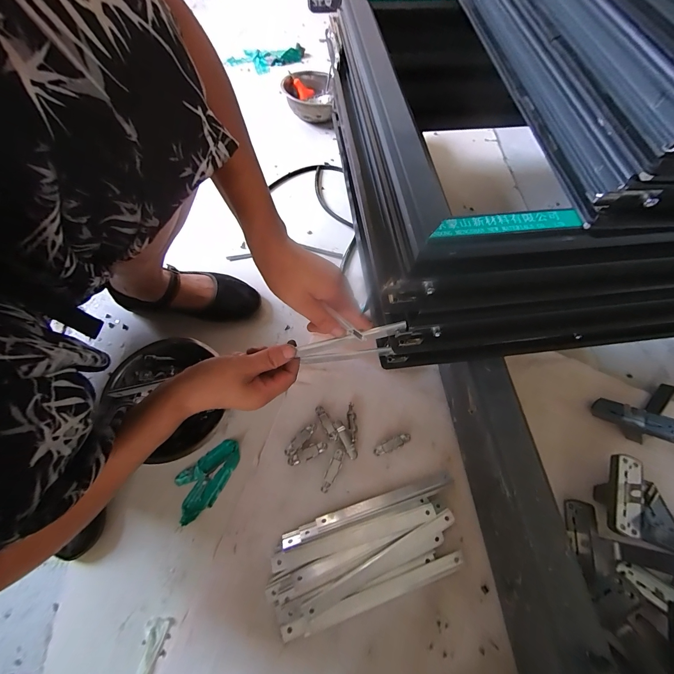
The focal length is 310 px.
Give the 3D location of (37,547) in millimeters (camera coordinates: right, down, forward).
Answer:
(-258, 181, 265)

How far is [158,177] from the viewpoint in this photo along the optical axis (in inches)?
8.52

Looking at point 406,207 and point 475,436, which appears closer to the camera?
point 406,207

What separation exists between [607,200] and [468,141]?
686 mm

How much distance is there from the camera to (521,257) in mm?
282

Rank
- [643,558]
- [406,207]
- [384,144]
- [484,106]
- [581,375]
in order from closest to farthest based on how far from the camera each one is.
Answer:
[406,207] < [384,144] < [643,558] < [581,375] < [484,106]

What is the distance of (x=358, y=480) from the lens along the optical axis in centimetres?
44.7

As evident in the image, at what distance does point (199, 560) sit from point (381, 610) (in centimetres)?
24.1

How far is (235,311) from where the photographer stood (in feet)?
1.785

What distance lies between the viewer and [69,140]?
171 mm

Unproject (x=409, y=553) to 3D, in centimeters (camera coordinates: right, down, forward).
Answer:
(9.6, 28.8, 40.8)

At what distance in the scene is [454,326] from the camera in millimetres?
345

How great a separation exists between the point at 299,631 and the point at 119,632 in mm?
223

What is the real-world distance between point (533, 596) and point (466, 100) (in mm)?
796

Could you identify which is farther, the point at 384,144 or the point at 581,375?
the point at 581,375

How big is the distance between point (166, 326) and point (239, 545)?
0.385 meters

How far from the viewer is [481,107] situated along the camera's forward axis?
0.615 m

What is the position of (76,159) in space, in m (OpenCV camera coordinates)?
(-0.151, -0.104, 0.179)

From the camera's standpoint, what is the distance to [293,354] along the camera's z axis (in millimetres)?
337

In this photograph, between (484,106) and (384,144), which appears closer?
(384,144)

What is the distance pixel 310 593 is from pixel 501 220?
1.528 feet

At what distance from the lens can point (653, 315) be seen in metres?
0.380

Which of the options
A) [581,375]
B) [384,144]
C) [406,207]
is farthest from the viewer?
[581,375]
